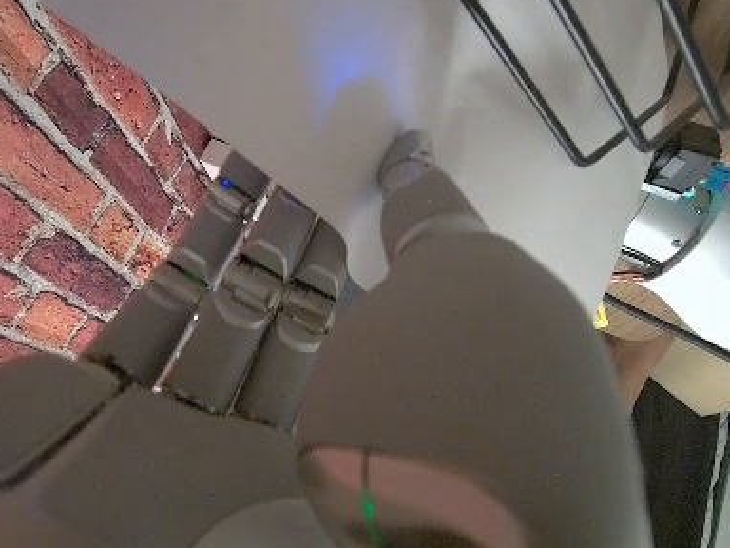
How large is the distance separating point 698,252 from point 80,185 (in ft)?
1.942

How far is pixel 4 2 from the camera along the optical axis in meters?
0.367

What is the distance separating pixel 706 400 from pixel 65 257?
2.046m

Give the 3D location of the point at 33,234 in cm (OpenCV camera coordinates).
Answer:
(-38.5, -4.2, 45.4)

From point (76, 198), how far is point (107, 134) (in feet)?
0.275

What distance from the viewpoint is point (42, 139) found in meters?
0.434

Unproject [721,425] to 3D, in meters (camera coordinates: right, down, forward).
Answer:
(1.322, 0.537, 1.743)

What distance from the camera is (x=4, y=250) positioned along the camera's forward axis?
1.402 feet

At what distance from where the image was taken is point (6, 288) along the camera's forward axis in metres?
0.441

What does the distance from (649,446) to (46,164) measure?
81.52 inches

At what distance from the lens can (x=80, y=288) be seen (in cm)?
54.0

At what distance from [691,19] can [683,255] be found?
0.470 feet

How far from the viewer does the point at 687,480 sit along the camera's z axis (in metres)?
1.690

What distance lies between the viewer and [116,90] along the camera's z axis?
506 mm

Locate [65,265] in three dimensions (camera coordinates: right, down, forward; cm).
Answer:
(-38.7, -1.0, 50.8)

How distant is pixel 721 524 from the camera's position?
5.207 ft

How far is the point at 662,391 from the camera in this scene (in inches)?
71.06
